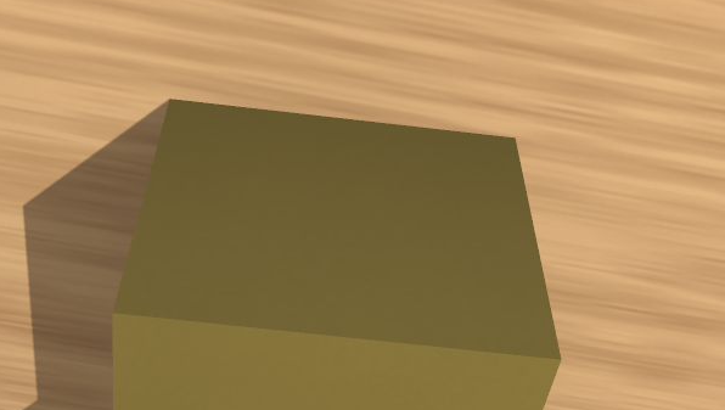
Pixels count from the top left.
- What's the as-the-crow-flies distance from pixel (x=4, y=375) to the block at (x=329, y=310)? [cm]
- ~8.2 centimetres
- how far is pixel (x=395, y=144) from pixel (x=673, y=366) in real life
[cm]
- Estimated: 6.3 centimetres.
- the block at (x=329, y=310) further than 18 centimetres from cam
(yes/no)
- No.
